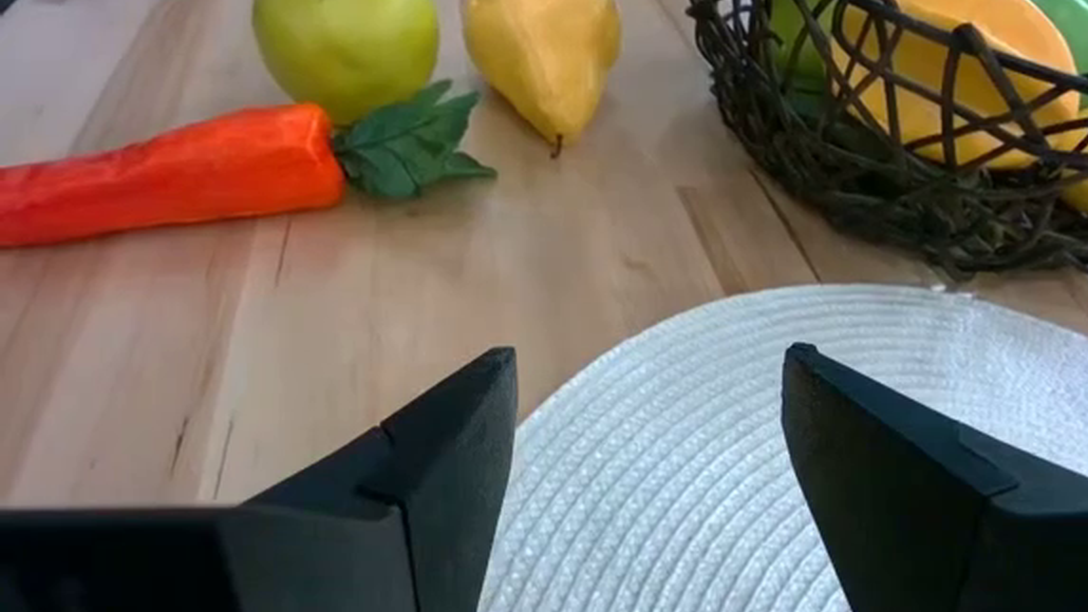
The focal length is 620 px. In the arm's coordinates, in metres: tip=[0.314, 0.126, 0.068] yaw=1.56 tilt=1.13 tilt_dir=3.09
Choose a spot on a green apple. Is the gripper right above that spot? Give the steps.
Green apple: at (344, 4)
Spot straight below the gripper: (618, 553)
Error right in the picture ≈ -0.118 m
Error up in the picture ≈ 0.192 m
Picture right, in the arm's axes = (cos(yaw), sin(yaw)) = (cos(1.56), sin(1.56)) = (0.011, 1.000)
Picture up, in the arm's axes = (-sin(yaw), cos(yaw)) = (-1.000, 0.011)
Move = error right × picture right + error up × picture up = -0.118 × (0.011, 1.000) + 0.192 × (-1.000, 0.011) = (-0.193, -0.116) m
Goal = tip + move = (0.314, 0.126) + (-0.193, -0.116) = (0.121, 0.010) m
Length of the move = √((-0.193)² + (-0.116)²) = 0.225 m
Lined up (within 0.02 m)? 0.225 ≥ 0.02, so no
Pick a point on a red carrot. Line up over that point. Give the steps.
Red carrot: at (247, 164)
Spot straight below the gripper: (618, 553)
Error right in the picture ≈ -0.136 m
Error up in the picture ≈ 0.120 m
Picture right, in the arm's axes = (cos(yaw), sin(yaw)) = (cos(1.56), sin(1.56)) = (0.011, 1.000)
Picture up, in the arm's axes = (-sin(yaw), cos(yaw)) = (-1.000, 0.011)
Move = error right × picture right + error up × picture up = -0.136 × (0.011, 1.000) + 0.120 × (-1.000, 0.011) = (-0.121, -0.135) m
Goal = tip + move = (0.314, 0.126) + (-0.121, -0.135) = (0.193, -0.009) m
Length of the move = √((-0.121)² + (-0.135)²) = 0.181 m
Lined up already (within 0.02 m)? 0.181 ≥ 0.02, so no
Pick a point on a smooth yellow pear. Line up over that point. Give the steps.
Smooth yellow pear: at (542, 19)
Spot straight below the gripper: (618, 553)
Error right in the picture ≈ -0.039 m
Error up in the picture ≈ 0.222 m
Picture right, in the arm's axes = (cos(yaw), sin(yaw)) = (cos(1.56), sin(1.56)) = (0.011, 1.000)
Picture up, in the arm's axes = (-sin(yaw), cos(yaw)) = (-1.000, 0.011)
Move = error right × picture right + error up × picture up = -0.039 × (0.011, 1.000) + 0.222 × (-1.000, 0.011) = (-0.222, -0.037) m
Goal = tip + move = (0.314, 0.126) + (-0.222, -0.037) = (0.092, 0.089) m
Length of the move = √((-0.222)² + (-0.037)²) = 0.225 m
Lined up already (within 0.02 m)? 0.225 ≥ 0.02, so no
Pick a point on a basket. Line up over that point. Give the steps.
Basket: at (973, 213)
Spot straight below the gripper: (618, 553)
Error right in the picture ≈ 0.145 m
Error up in the picture ≈ 0.133 m
Picture right, in the arm's axes = (cos(yaw), sin(yaw)) = (cos(1.56), sin(1.56)) = (0.011, 1.000)
Picture up, in the arm's axes = (-sin(yaw), cos(yaw)) = (-1.000, 0.011)
Move = error right × picture right + error up × picture up = 0.145 × (0.011, 1.000) + 0.133 × (-1.000, 0.011) = (-0.131, 0.146) m
Goal = tip + move = (0.314, 0.126) + (-0.131, 0.146) = (0.183, 0.272) m
Length of the move = √((-0.131)² + 0.146²) = 0.196 m
Lined up already (within 0.02 m)? 0.196 ≥ 0.02, so no
